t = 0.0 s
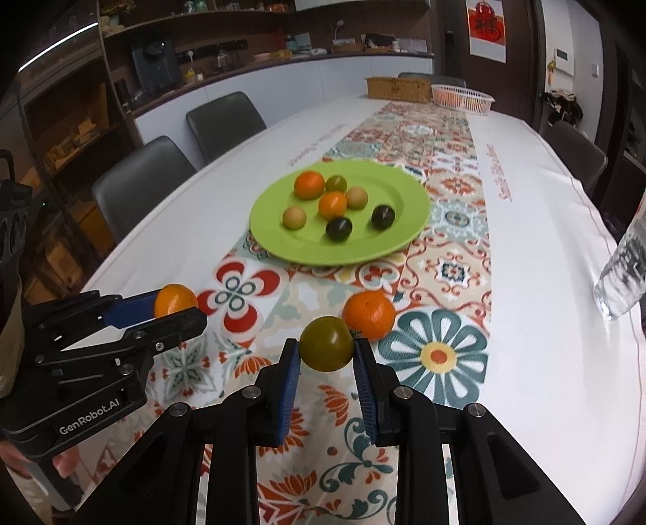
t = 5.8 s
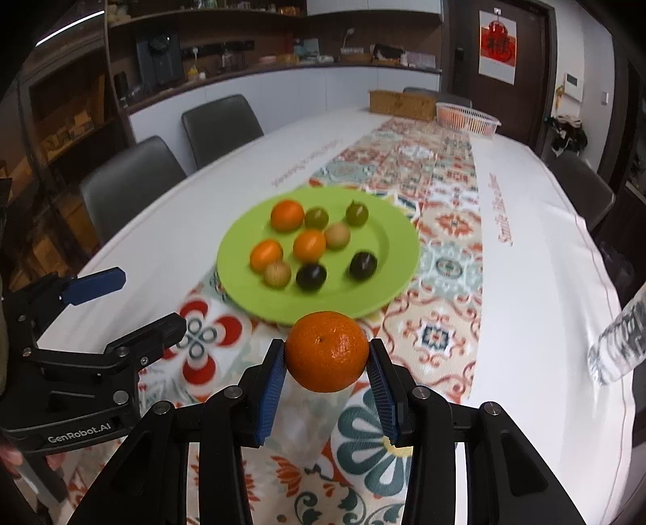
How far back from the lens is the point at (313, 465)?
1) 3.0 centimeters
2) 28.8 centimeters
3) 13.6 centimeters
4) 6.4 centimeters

3) 13.6 centimeters

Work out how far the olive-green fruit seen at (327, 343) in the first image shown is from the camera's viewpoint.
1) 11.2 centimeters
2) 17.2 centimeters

1) 11.2 centimeters

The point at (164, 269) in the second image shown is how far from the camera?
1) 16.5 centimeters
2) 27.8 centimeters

2) 27.8 centimeters

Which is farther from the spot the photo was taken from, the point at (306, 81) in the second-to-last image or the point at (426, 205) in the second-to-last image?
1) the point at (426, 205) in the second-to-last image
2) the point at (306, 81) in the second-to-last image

2) the point at (306, 81) in the second-to-last image

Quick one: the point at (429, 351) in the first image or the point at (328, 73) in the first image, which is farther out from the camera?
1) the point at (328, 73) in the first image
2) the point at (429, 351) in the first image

1) the point at (328, 73) in the first image

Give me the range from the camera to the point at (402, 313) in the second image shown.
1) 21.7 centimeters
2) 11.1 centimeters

1) 21.7 centimeters

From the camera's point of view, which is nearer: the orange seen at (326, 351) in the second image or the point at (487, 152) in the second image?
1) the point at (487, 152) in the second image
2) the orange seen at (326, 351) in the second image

2) the orange seen at (326, 351) in the second image

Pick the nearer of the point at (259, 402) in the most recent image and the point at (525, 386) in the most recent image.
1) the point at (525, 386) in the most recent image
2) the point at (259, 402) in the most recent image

2) the point at (259, 402) in the most recent image

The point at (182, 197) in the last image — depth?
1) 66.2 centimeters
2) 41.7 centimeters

2) 41.7 centimeters

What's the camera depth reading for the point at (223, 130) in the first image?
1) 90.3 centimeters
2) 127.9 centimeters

1) 90.3 centimeters

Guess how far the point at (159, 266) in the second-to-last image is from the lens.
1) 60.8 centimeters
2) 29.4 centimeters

2) 29.4 centimeters

